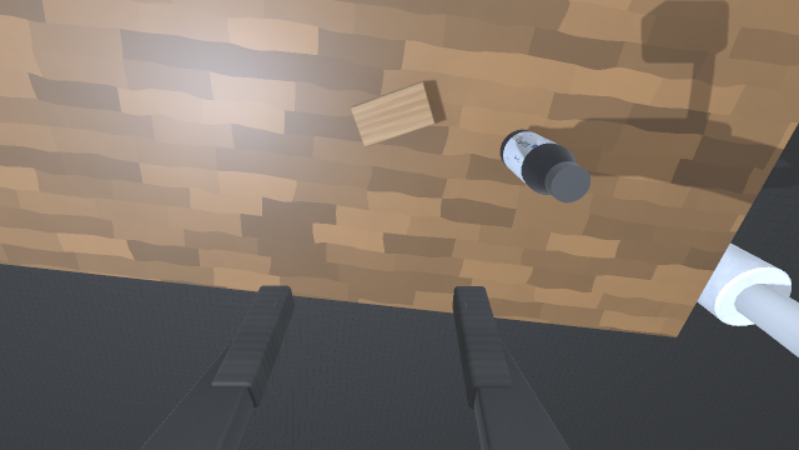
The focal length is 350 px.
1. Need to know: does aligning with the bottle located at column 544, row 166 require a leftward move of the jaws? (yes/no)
No
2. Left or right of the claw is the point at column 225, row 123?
left
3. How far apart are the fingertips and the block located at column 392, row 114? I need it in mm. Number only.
270
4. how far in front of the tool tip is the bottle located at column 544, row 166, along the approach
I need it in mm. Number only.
185
